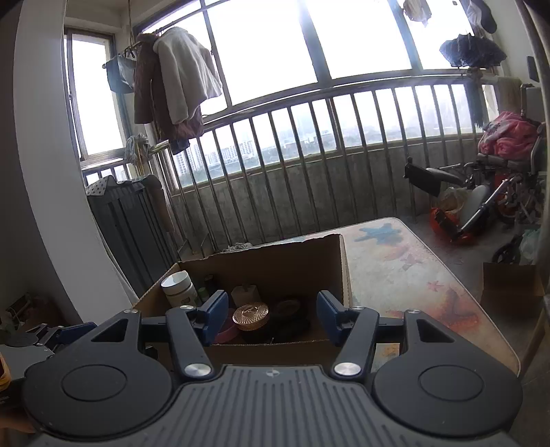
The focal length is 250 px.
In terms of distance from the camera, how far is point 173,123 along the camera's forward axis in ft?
4.371

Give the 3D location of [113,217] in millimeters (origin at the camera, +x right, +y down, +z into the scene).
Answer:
(-793, -96, 1103)

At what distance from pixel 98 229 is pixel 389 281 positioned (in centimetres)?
118.9

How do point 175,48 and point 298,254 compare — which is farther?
point 175,48

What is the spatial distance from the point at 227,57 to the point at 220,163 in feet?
2.843

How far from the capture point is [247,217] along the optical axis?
1967 millimetres

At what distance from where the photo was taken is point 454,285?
1.087 ft

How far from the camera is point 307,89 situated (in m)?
1.555

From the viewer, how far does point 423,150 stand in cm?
140.9

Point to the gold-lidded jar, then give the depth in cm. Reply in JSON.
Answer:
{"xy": [251, 315], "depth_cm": 44.1}

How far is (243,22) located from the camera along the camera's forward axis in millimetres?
1435

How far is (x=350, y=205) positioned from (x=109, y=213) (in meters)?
1.496

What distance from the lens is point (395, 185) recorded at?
1.571 metres

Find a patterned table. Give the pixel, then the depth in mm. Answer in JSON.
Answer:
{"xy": [395, 261], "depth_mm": 457}

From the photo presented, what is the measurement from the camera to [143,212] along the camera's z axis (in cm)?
130.6

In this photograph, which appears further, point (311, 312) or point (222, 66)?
point (222, 66)

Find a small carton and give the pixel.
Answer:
[509,285]

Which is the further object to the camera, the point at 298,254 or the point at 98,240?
the point at 98,240

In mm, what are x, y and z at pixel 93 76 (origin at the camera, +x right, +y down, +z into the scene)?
(-1517, -1360, 1457)

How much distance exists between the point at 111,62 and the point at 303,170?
1647mm

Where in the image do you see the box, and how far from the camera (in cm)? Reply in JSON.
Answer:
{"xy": [275, 268], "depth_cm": 50.5}
